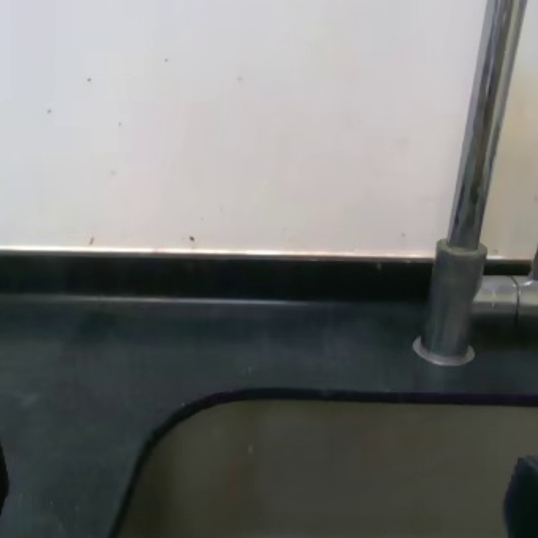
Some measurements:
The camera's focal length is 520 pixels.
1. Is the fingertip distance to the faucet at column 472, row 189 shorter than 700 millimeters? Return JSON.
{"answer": true}
